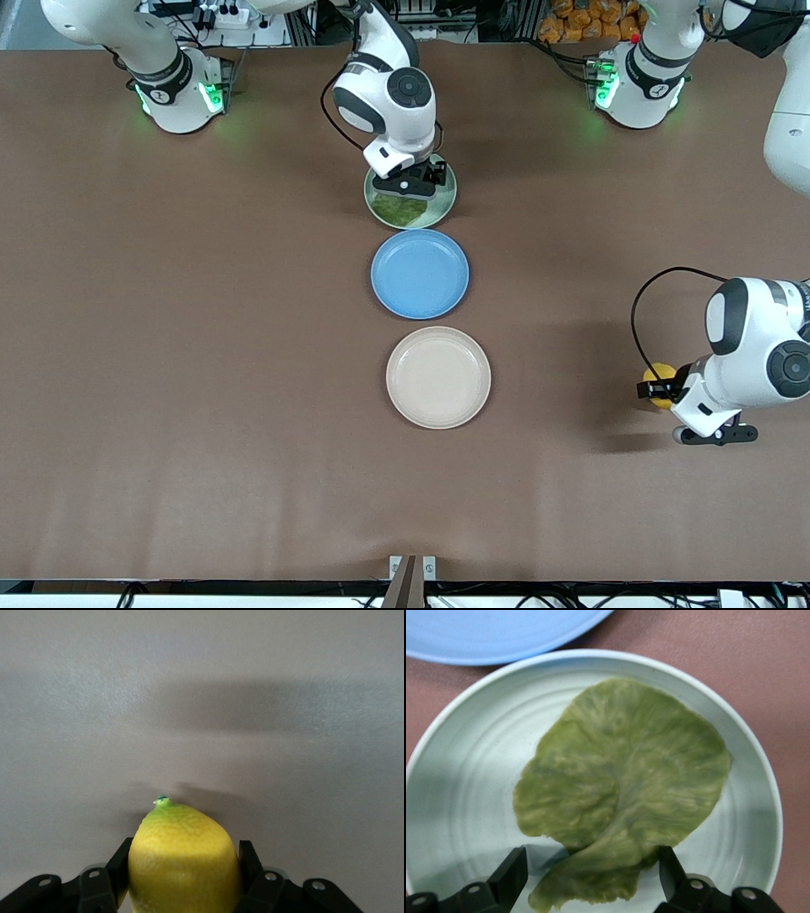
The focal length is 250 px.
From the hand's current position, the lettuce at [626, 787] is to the right.
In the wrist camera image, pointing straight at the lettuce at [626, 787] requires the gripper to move up.
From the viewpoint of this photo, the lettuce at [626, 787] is 13.6 cm away.
